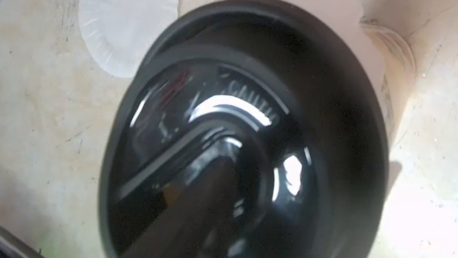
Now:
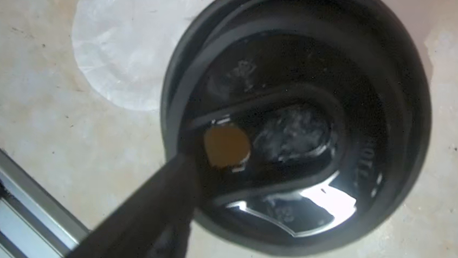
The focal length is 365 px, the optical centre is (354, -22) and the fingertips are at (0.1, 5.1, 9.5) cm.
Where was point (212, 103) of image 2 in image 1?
[135, 165]
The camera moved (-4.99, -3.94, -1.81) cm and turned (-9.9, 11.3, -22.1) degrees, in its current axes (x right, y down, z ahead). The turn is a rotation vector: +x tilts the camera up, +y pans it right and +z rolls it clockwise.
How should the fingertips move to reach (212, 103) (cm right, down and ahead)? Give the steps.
Match in image 1: (135, 165)
Lens distortion: small
Without the rotation = (135, 165) rotated by (9.9, -11.3, 22.1) degrees = (-12, -2)
Disparity in x = -12 - 212 = -224 px
Pixels from centre = -12 - 354 = -366 px
Depth = (focal length * move right - pixels from centre * move ahead) / disparity = (365 * (-4.99) - (-366) * (-1.81)) / (-224) = (-1821.35 - 662.46) / (-224) = -2483.81 / (-224) = 11.1 cm
Right of the camera: about -4.3 cm
Down from the camera: about 3.5 cm
From the fingertips = (right, down, depth) - fingertips = (-4.3, 3.5, 11.1) - (0.1, 5.1, 9.5) = (-4.4, -1.6, 1.6) cm
Would the fingertips close on that exact spot? no
